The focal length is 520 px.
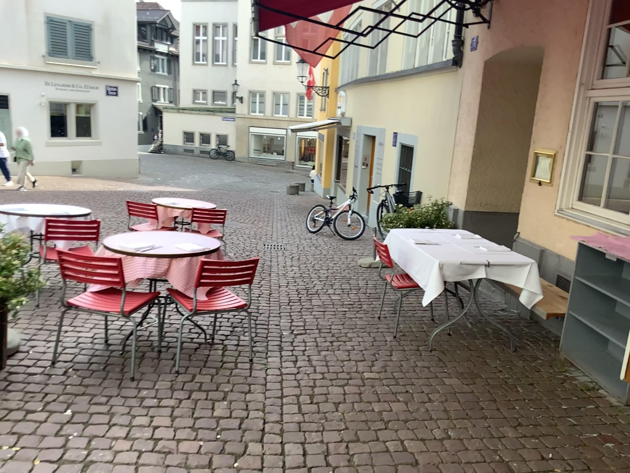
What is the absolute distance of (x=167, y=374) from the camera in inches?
134

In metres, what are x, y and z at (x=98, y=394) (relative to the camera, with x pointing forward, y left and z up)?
(3.05, 1.23, -0.92)

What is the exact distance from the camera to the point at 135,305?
3223 millimetres

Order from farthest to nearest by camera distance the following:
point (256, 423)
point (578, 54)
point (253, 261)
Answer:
point (578, 54) → point (253, 261) → point (256, 423)

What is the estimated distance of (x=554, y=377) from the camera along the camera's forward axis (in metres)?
3.58

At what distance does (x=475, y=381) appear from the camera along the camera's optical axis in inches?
138

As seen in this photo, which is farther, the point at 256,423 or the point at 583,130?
the point at 583,130

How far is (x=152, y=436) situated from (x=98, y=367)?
999 millimetres

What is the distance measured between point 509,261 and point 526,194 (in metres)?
1.25

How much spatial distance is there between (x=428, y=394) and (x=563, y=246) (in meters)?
1.92

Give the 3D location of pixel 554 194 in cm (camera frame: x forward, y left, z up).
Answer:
(447, -209, 36)

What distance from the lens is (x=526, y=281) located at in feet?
12.4

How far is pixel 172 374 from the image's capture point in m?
3.40

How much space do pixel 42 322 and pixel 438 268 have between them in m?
3.07

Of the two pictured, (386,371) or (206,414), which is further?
(386,371)

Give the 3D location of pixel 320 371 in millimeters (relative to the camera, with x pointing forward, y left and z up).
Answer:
(3555, -69, -921)

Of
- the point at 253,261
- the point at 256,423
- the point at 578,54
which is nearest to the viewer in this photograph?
the point at 256,423

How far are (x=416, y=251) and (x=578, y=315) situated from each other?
122cm

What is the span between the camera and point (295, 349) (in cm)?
394

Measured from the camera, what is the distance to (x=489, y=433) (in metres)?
2.82

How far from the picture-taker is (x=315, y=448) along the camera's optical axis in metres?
2.58

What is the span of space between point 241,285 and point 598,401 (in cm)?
232

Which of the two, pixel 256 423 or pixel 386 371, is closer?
pixel 256 423
